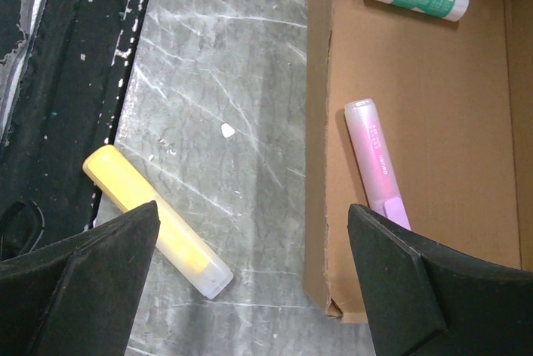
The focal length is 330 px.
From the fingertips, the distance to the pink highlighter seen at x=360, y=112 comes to 0.128 meters.
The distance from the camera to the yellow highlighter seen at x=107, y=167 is 0.201 meters.
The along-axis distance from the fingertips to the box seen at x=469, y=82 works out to 0.149 meters.
